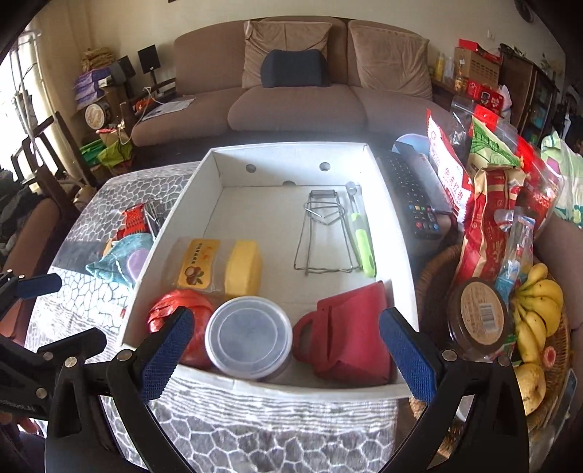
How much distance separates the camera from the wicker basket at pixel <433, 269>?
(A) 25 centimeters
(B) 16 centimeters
A
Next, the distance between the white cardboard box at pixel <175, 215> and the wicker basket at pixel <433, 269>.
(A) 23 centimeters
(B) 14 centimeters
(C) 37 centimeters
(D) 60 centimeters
C
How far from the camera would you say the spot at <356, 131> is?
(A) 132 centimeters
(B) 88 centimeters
B
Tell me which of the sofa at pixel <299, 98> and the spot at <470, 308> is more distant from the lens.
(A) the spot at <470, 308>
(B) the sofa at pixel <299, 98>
B
